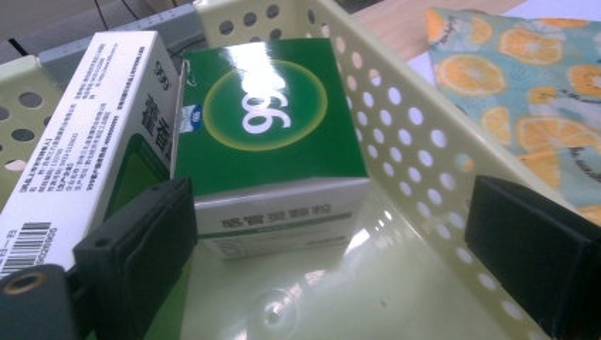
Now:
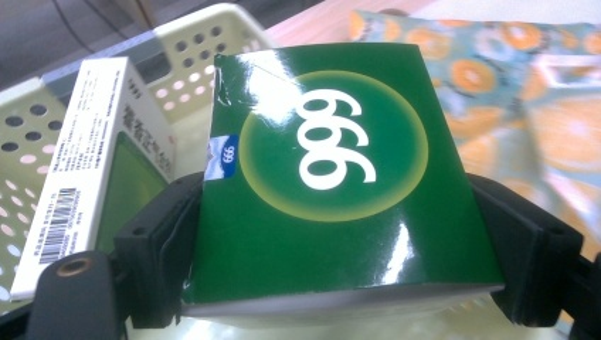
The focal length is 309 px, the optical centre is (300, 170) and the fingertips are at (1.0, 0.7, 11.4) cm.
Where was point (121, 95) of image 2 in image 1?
[142, 81]
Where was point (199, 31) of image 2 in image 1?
[250, 10]
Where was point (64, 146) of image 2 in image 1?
[46, 151]
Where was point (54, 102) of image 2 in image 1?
[53, 91]
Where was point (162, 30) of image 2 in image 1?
[204, 3]
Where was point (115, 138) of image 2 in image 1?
[126, 143]
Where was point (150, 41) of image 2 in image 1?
[189, 16]
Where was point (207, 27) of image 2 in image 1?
[261, 6]
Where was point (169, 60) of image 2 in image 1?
[210, 44]
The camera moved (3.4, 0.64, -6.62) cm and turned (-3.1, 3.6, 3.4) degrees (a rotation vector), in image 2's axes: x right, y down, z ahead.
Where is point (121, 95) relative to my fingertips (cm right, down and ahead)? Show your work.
In image 1: (142, 81)
Lens distortion: small
With the camera's turn undone = (142, 81) rotated by (3.1, -3.6, -3.4) degrees = (108, 70)
Disparity in y = 70 - 95 = -25 px
Pixels from centre = 70 - 170 = -100 px
Depth = (focal length * move down - pixels from centre * move ahead) / disparity = (309 * 0.64 - (-100) * (-6.62)) / (-25) = (197.76 - 662) / (-25) = -464.24 / (-25) = 18.6 cm
Right of the camera = (x - centre x) * depth / focal length = (121 - 300) * 18.6 / 309 = -10.8 cm
Down from the camera = (y - centre y) * depth / focal length = (95 - 170) * 18.6 / 309 = -4.5 cm
From the fingertips = (right, down, depth) - fingertips = (-10.8, -4.5, 18.6) - (1.0, 0.7, 11.4) = (-11.8, -5.2, 7.2) cm
If I closed now, would that point be between the fingertips? no
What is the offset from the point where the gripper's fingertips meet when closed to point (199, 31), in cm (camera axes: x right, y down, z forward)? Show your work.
In image 1: (250, 10)
Lens distortion: small
With the camera's turn undone = (250, 10) rotated by (3.1, -3.6, -3.4) degrees = (218, -10)
Disparity in y = -10 - 31 = -41 px
Pixels from centre = -10 - 170 = -180 px
Depth = (focal length * move down - pixels from centre * move ahead) / disparity = (309 * 0.64 - (-180) * (-6.62)) / (-41) = (197.76 - 1191.6) / (-41) = -993.84 / (-41) = 24.2 cm
Right of the camera = (x - centre x) * depth / focal length = (199 - 300) * 24.2 / 309 = -7.9 cm
Down from the camera = (y - centre y) * depth / focal length = (31 - 170) * 24.2 / 309 = -10.9 cm
From the fingertips = (right, down, depth) - fingertips = (-7.9, -10.9, 24.2) - (1.0, 0.7, 11.4) = (-8.9, -11.6, 12.8) cm
If I closed now, would that point be between the fingertips? no
